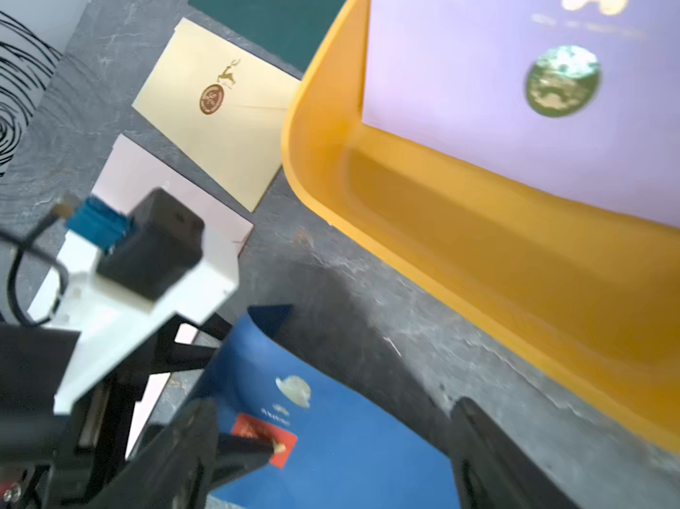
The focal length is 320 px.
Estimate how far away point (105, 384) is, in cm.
14.8
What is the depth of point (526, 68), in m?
0.16
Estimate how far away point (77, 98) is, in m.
0.42
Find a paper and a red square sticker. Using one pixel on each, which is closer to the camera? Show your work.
Paper: at (214, 97), depth ~ 31.5 cm
Red square sticker: at (250, 427), depth ~ 18.7 cm
Compare the depths: 18.7 < 31.5
Closer to the camera: red square sticker
